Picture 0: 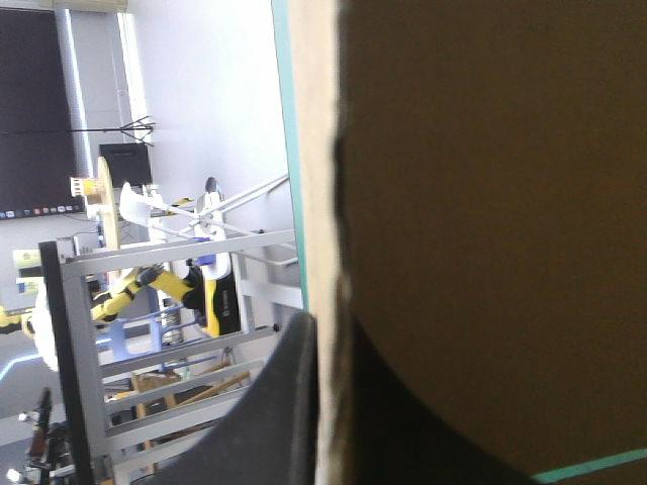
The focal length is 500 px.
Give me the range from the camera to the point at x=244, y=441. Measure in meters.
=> Approximately 0.07m.
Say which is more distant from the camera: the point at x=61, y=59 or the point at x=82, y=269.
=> The point at x=61, y=59 is further away.
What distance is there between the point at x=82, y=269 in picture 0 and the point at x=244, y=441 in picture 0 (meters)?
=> About 1.15m.
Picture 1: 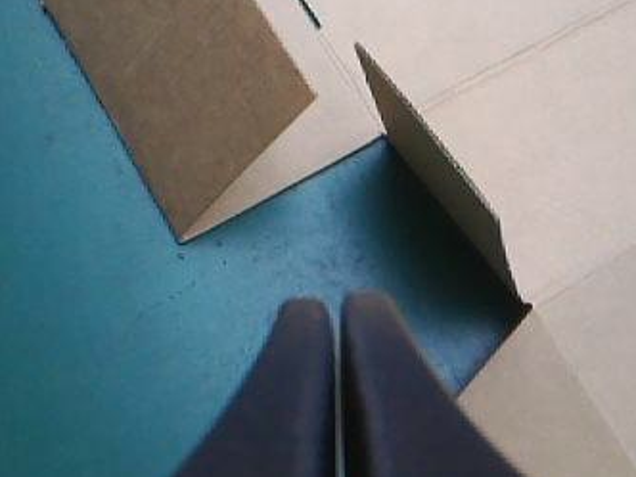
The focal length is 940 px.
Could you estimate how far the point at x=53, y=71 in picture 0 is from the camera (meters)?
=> Close to 4.09m.
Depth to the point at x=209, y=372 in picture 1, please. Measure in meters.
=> Looks like 0.39m.
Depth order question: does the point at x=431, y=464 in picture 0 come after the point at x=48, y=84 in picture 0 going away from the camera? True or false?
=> false
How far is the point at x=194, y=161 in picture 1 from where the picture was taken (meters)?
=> The point at x=194, y=161 in picture 1 sits about 0.39m away.
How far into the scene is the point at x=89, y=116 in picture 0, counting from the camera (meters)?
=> 4.18m from the camera.
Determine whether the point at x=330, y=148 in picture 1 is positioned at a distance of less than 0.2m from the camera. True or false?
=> false
